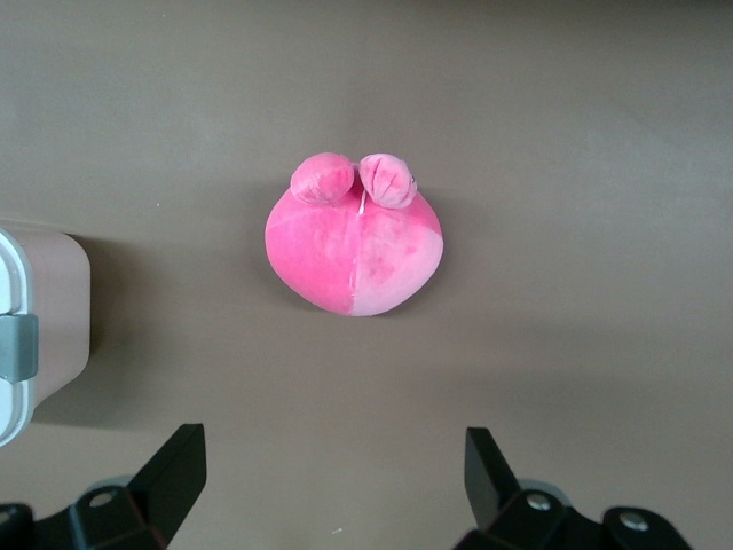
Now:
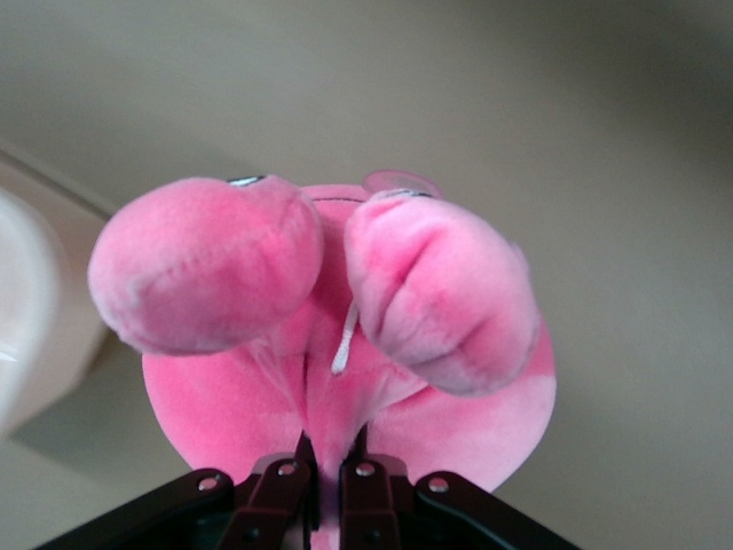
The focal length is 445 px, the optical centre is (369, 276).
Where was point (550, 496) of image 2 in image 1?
[454, 297]
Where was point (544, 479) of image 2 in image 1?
[444, 286]
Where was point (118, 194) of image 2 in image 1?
[59, 215]
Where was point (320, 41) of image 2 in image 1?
[142, 48]
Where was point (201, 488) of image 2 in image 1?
on the gripper
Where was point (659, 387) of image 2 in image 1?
[491, 181]
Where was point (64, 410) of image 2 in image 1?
[91, 387]
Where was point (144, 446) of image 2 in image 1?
[156, 388]
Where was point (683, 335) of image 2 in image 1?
[488, 135]
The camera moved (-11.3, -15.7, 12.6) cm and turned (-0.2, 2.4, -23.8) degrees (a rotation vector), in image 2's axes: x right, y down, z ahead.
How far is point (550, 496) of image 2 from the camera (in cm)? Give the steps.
Match in image 1: (454, 297)
Lens distortion: small
With the camera's turn undone = (454, 297) rotated by (0.2, -2.4, 23.8) degrees = (420, 324)
Parallax in y = 324 - 496 = -172 px
Pixels from centre = 324 - 276 = 48 px
Depth = (focal length * move down - pixels from centre * move ahead) / parallax = (445 * (-15.7) - 48 * 12.6) / (-172) = (-6986.5 - 604.8) / (-172) = -7591.3 / (-172) = 44.1 cm
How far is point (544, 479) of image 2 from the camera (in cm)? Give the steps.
Match in image 1: (444, 286)
Lens distortion: small
With the camera's turn undone = (444, 286) rotated by (0.2, -2.4, 23.8) degrees = (415, 310)
Parallax in y = 310 - 479 = -169 px
Pixels from centre = 310 - 276 = 34 px
Depth = (focal length * move down - pixels from centre * move ahead) / parallax = (445 * (-15.7) - 34 * 12.6) / (-169) = (-6986.5 - 428.4) / (-169) = -7414.9 / (-169) = 43.9 cm
